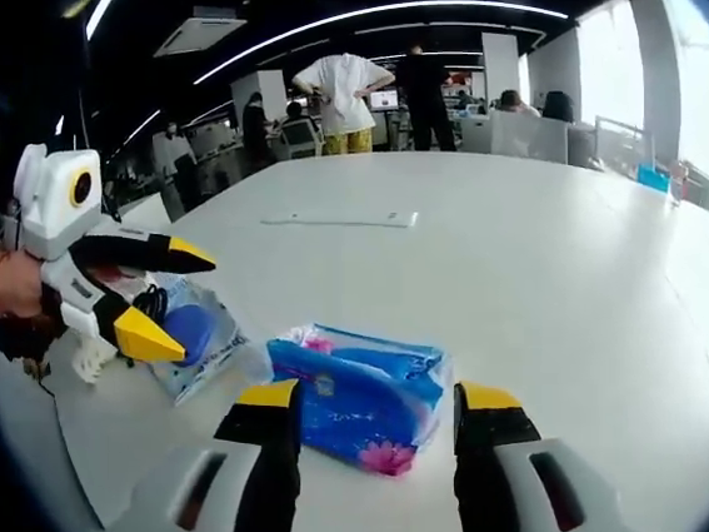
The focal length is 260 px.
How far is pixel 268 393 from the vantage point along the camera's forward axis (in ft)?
0.301

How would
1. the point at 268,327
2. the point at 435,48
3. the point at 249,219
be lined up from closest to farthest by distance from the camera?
the point at 268,327
the point at 249,219
the point at 435,48

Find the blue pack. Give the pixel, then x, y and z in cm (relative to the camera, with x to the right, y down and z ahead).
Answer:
(359,398), at (0.2, 9.3, 16.9)

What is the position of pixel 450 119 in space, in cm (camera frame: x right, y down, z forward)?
(102.1, -161.0, 242.7)

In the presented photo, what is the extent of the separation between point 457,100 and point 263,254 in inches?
207.50

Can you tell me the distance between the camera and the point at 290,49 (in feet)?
12.905

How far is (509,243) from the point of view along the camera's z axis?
32.3 centimetres

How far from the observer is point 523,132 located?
1066 millimetres

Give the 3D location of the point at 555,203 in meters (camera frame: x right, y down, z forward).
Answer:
(0.404, -0.130, 0.410)

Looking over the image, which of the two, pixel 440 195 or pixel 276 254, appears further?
pixel 440 195

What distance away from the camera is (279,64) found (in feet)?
14.219

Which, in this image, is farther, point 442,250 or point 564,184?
point 564,184

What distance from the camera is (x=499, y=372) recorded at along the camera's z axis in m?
0.179

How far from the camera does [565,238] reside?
31.0 cm

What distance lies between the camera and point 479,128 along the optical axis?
229.7 centimetres

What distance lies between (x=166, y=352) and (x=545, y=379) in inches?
10.72

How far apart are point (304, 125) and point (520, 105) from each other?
223.5 cm

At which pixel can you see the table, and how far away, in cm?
(562, 278), 24.7 cm

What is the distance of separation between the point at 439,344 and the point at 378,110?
346.9 centimetres
